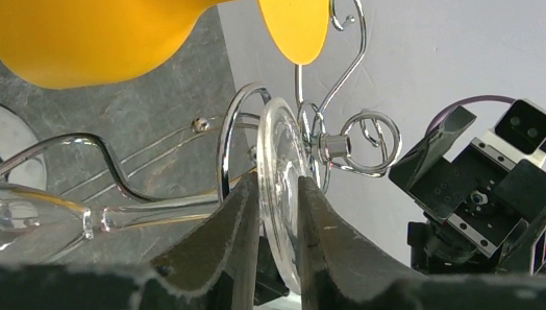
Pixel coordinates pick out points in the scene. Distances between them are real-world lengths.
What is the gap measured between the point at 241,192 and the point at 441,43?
2.311 feet

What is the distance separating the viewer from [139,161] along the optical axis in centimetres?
59.3

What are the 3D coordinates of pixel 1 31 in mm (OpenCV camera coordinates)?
(-143, -65, 235)

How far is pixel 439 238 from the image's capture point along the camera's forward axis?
1.507 feet

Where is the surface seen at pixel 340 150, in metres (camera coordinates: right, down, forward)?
(0.038, -0.003, 0.255)

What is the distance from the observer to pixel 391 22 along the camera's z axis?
2.470 feet

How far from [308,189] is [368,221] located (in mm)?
793

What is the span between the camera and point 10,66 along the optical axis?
0.246 metres

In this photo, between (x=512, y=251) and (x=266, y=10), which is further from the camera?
(x=512, y=251)

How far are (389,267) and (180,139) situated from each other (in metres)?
0.626

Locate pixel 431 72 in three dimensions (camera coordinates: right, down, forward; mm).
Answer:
(272, -141, 755)

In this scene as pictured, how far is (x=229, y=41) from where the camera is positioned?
859 millimetres

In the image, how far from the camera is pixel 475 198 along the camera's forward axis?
0.400 meters

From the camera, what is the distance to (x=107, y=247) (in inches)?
21.07

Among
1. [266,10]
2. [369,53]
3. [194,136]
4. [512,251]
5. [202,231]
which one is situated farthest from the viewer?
[369,53]

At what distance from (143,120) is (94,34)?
398 mm

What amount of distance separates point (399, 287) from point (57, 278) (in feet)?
0.084

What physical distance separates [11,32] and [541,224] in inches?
13.28

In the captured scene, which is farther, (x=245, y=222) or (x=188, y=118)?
(x=188, y=118)

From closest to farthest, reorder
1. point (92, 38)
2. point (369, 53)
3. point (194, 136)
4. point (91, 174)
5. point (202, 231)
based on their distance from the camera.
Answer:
point (202, 231), point (92, 38), point (91, 174), point (194, 136), point (369, 53)

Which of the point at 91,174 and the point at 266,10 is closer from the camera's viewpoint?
the point at 266,10

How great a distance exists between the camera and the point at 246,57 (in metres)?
0.863

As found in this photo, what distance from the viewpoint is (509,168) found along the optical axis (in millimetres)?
398
